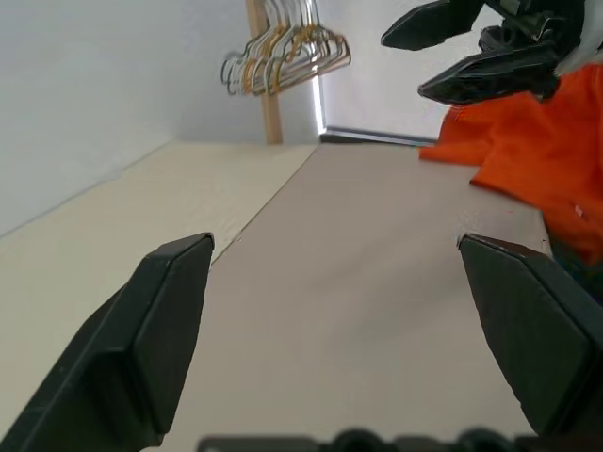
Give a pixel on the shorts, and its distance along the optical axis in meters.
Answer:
(537,152), 0.571 meters

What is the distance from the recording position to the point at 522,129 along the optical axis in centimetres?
59.1

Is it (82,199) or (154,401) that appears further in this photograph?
(82,199)

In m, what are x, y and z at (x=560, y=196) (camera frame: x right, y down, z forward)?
(0.365, -0.043, 0.509)

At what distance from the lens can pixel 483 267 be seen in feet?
0.304

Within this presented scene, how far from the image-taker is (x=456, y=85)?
0.726 ft

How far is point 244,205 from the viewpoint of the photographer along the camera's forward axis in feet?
1.909

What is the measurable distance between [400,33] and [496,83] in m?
0.083

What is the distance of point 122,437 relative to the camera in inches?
2.54

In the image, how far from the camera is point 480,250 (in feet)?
0.310

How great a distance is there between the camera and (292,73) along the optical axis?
0.711m

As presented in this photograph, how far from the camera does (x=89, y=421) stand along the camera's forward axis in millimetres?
59

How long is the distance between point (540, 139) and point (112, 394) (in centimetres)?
67.8

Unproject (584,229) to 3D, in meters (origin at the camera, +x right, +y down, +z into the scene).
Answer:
(0.379, 0.003, 0.482)

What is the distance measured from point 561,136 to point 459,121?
156mm

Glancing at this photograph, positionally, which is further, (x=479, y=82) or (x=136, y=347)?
(x=479, y=82)

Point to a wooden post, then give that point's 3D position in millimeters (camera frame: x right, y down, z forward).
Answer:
(272, 122), at (-59, -234, 834)

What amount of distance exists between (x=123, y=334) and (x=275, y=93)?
0.671 metres

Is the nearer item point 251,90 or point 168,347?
point 168,347
